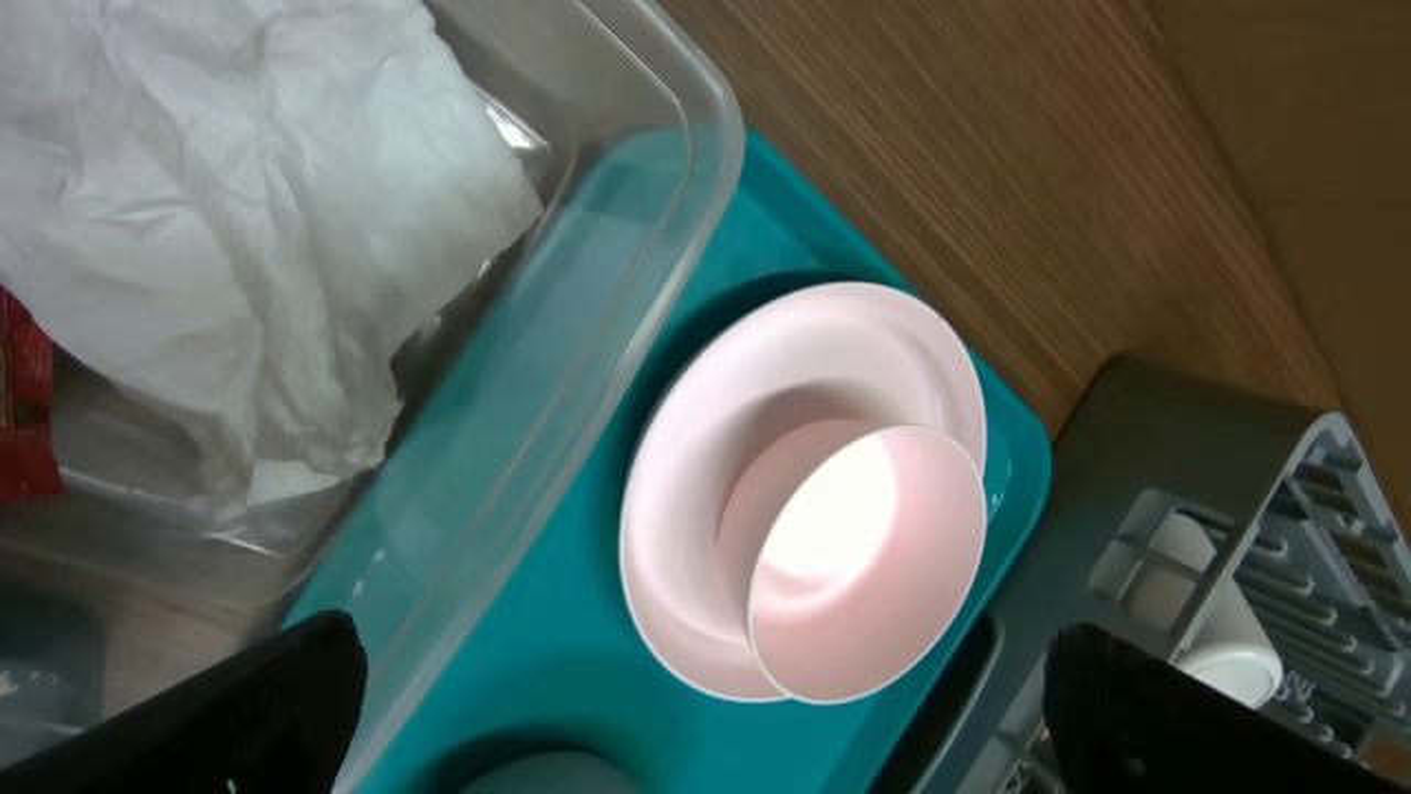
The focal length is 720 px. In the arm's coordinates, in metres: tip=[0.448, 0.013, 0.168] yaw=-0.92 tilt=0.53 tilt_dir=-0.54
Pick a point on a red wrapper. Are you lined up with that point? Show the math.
Red wrapper: pixel (36, 453)
Spot straight below the gripper: (552, 482)
Offset right in the image ≈ -0.100 m
Offset up in the image ≈ 0.003 m
Image right, in the arm's axes = (cos(yaw), sin(yaw)) = (cos(-0.92), sin(-0.92)) = (0.606, -0.796)
Image up, in the arm's axes = (-sin(yaw), cos(yaw)) = (0.796, 0.606)
Move = offset right × image right + offset up × image up = -0.100 × (0.606, -0.796) + 0.003 × (0.796, 0.606) = (-0.058, 0.081) m
New position = tip + move = (0.448, 0.013) + (-0.058, 0.081) = (0.390, 0.094) m
Distance to move = √((-0.058)² + 0.081²) = 0.100 m
Lined up (within 0.02 m)? 0.100 ≥ 0.02, so no
